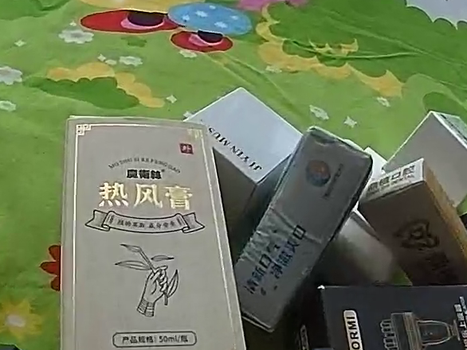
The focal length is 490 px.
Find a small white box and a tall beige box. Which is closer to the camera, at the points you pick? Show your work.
Small white box: at (460, 159), depth ≈ 19.2 cm
Tall beige box: at (151, 317), depth ≈ 13.4 cm
Comparison: 13.4 < 19.2
Closer to the camera: tall beige box
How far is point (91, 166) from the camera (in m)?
0.158
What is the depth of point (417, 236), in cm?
17.6
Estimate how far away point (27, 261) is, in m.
0.194
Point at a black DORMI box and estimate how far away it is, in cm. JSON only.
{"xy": [407, 342], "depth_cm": 15.3}
